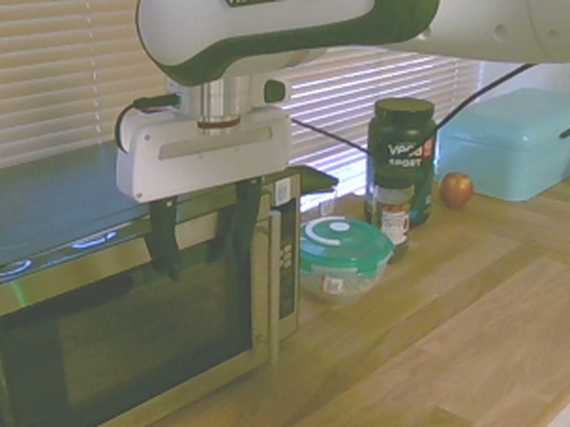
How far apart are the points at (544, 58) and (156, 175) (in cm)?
36.5
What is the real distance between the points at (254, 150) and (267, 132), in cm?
2.5
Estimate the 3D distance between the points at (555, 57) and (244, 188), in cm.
39.0
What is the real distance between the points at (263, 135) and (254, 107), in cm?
5.5
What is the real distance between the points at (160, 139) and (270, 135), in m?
0.138
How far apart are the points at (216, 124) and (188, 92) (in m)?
0.044
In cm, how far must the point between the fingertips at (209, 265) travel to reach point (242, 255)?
4.1
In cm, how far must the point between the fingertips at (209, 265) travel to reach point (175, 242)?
6.7
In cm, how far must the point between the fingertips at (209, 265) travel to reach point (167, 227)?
8.5
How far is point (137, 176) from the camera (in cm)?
69.9
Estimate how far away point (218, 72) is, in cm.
56.9
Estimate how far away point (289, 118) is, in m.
0.782
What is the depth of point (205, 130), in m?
0.723
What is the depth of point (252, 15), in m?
0.519
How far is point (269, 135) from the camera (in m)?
0.785
